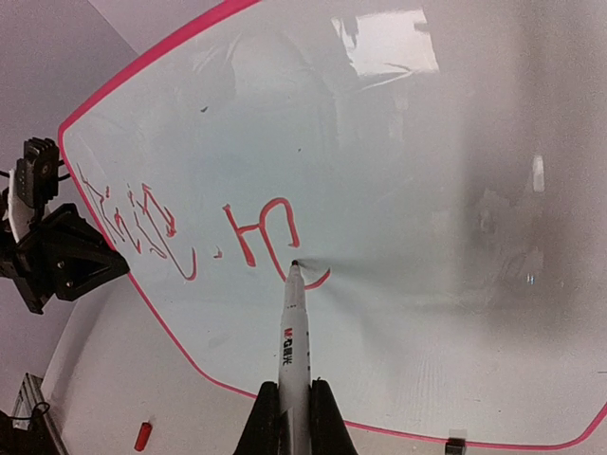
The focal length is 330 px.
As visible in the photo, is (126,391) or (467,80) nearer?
(467,80)

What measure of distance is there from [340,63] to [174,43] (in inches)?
2.67

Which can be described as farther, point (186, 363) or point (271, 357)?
point (186, 363)

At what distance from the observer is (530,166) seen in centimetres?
8.1

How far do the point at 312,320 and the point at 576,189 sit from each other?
0.453ft

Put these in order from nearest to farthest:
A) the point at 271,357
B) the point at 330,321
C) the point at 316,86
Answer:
the point at 316,86 → the point at 330,321 → the point at 271,357

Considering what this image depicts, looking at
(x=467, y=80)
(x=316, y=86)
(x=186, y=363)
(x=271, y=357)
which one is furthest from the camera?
(x=186, y=363)

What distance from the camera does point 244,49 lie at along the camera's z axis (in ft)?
0.330

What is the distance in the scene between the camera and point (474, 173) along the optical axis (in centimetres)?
9.2

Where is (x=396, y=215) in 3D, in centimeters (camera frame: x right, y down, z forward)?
(3.6, -0.5, 11.3)

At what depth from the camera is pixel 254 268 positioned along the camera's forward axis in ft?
0.548

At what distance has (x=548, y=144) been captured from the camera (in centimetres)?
7.5

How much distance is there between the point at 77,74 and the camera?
20.53 inches

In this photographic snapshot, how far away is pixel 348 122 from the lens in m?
0.101

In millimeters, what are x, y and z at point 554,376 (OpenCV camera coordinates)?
(130, 75, 118)

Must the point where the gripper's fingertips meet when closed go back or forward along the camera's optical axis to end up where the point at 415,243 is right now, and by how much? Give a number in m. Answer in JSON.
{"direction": "forward", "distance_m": 0.023}

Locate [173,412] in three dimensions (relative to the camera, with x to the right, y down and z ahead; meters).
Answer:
(-0.150, 0.225, 0.337)

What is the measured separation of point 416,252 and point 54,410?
705 millimetres

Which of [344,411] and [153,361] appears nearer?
[344,411]

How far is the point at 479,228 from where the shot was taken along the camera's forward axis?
0.101 meters

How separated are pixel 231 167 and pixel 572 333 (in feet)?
0.548

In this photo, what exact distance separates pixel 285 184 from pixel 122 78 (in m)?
0.096

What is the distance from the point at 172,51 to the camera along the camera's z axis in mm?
112

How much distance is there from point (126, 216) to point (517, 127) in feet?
0.713

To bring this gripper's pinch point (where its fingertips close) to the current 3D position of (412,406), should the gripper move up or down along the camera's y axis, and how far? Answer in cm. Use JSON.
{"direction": "down", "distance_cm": 6.3}

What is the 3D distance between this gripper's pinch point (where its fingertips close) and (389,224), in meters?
0.066

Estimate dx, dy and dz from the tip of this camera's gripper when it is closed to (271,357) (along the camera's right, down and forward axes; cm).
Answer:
(-2.0, 3.9, 12.3)
